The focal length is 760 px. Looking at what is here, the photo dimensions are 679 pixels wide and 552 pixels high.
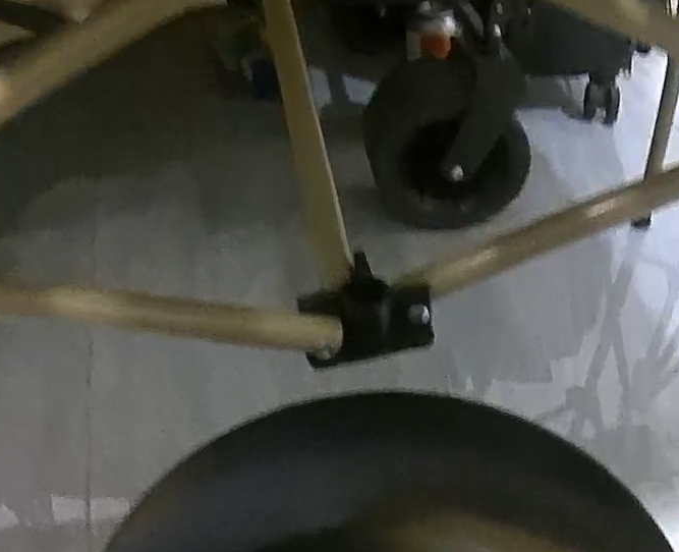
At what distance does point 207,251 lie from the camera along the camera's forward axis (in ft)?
2.714

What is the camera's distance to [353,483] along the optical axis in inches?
12.86

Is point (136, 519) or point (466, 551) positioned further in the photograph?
point (466, 551)

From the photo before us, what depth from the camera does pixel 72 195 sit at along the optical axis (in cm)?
93.3

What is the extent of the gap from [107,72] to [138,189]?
0.399m

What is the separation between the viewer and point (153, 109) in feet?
3.599

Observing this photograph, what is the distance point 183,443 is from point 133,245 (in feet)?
0.971

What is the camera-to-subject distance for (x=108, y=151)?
3.314 feet

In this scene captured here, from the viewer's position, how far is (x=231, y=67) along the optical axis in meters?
1.157

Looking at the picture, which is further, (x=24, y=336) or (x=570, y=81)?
(x=570, y=81)

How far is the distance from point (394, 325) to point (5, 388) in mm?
535

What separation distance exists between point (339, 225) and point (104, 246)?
601 millimetres

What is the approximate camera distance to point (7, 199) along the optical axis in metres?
0.943

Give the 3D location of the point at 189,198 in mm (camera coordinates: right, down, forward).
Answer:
(-178, -97, 908)

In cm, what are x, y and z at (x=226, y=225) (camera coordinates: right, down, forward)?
(-12.7, -5.9, 86.4)

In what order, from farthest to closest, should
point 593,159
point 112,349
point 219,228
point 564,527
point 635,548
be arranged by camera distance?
point 593,159, point 219,228, point 112,349, point 564,527, point 635,548

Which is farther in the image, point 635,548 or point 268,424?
point 268,424

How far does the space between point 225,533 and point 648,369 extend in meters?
0.510

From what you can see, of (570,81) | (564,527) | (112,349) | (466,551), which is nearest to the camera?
(564,527)

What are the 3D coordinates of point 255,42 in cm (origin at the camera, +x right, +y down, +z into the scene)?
(-12.7, -37.0, 115.2)

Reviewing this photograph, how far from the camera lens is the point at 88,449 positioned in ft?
2.063

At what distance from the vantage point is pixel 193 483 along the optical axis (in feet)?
0.931

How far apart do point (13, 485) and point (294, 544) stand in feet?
1.242
